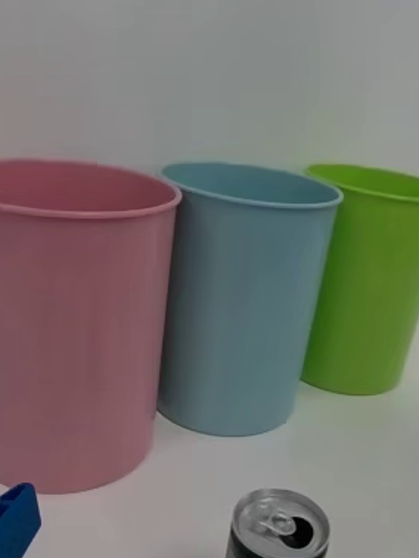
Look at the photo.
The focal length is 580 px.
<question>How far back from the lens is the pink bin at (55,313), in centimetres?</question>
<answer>I'd say 38.8 centimetres.</answer>
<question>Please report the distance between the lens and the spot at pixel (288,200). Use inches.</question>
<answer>The camera is 23.0 inches from the spot at pixel (288,200).</answer>
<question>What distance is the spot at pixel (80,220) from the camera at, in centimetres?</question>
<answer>Its depth is about 36.2 centimetres.</answer>
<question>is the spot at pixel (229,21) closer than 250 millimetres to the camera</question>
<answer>no</answer>
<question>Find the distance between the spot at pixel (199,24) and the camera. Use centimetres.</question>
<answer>Approximately 54.9 centimetres.</answer>
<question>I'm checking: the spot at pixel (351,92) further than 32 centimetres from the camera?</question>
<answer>yes</answer>
